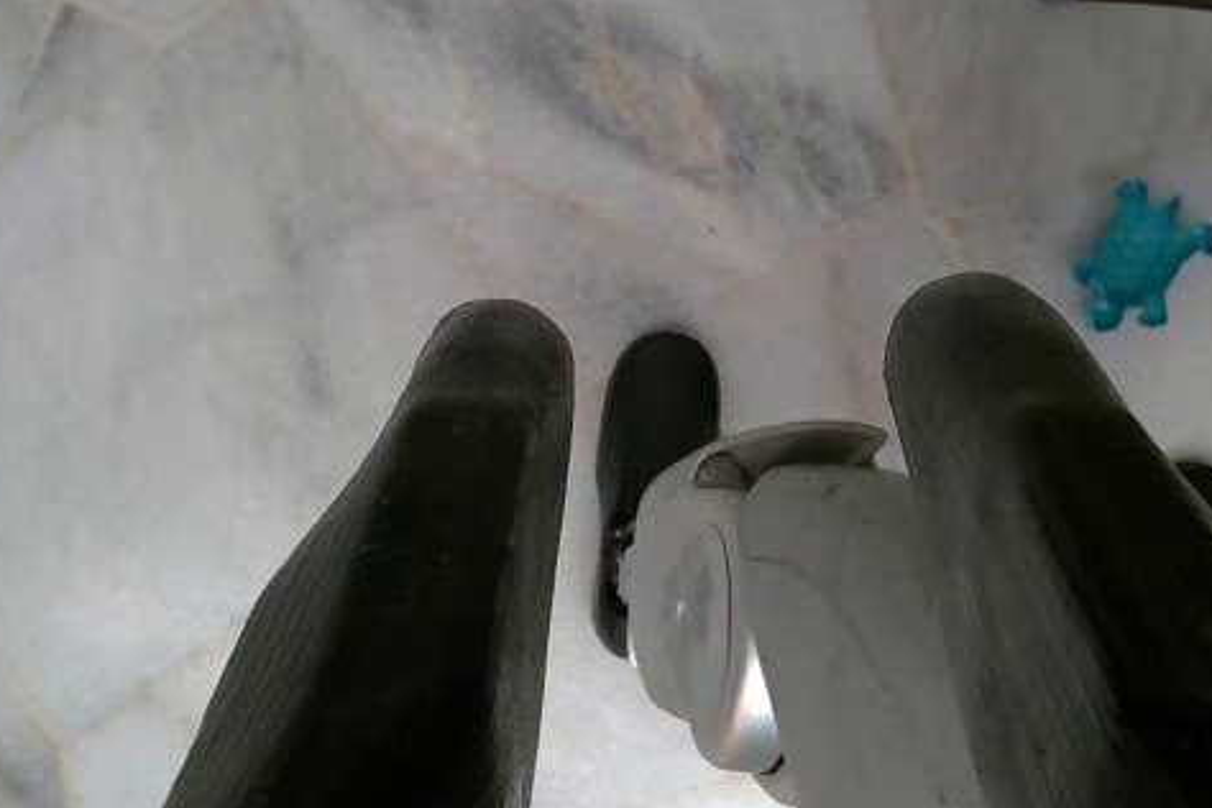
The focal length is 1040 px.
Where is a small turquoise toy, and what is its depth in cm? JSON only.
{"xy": [1144, 249], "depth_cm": 63.9}
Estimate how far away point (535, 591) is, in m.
0.097
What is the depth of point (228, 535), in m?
0.637
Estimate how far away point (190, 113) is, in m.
0.627
